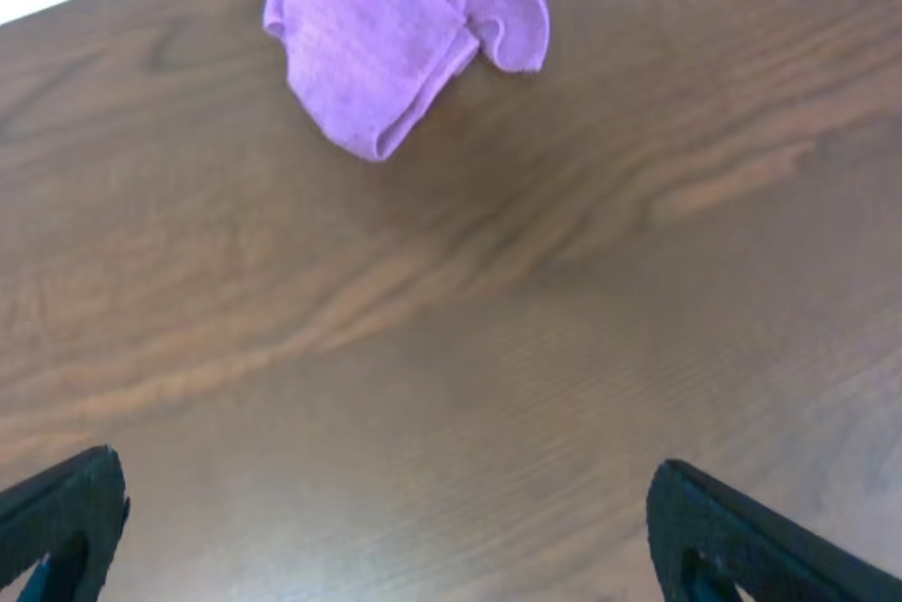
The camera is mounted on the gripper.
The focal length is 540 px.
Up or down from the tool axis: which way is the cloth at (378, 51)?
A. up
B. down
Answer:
A.
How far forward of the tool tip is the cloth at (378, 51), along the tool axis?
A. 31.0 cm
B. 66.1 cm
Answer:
A.
